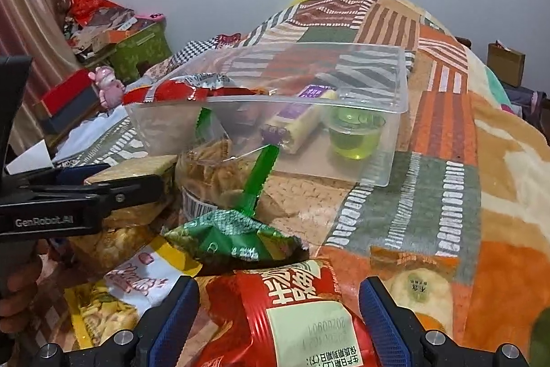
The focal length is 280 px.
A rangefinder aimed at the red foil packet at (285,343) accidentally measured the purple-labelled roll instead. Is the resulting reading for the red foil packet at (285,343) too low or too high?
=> Too high.
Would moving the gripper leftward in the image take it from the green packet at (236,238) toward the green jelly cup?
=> No.
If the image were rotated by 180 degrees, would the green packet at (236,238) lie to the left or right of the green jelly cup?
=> Right.
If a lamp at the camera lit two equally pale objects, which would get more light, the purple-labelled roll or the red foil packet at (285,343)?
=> The red foil packet.
